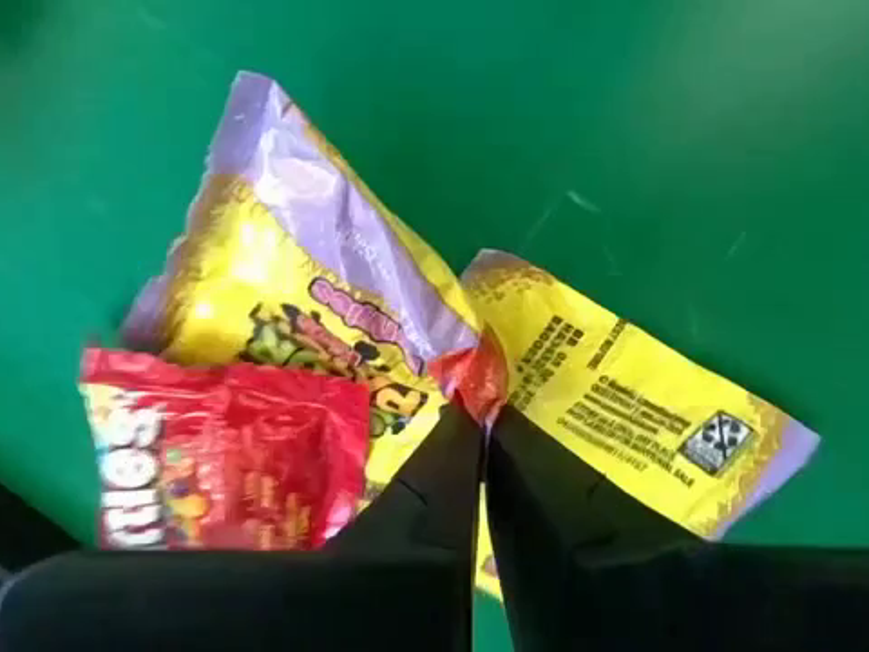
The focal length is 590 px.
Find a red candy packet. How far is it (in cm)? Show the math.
Position in the image: (229, 442)
Edges: (97, 448), (367, 451)
Span in pixels = √((367 - 97)² + (451 - 448)²) = 270 px
Actual span ≈ 4.9 cm
Depth = focal length · actual span / span in pixels = 590 · 4.9 / 270 = 10.7 cm
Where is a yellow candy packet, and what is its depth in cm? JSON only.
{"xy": [678, 435], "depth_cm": 11.6}
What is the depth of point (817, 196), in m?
0.099
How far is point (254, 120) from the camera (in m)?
0.100
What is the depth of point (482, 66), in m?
0.100
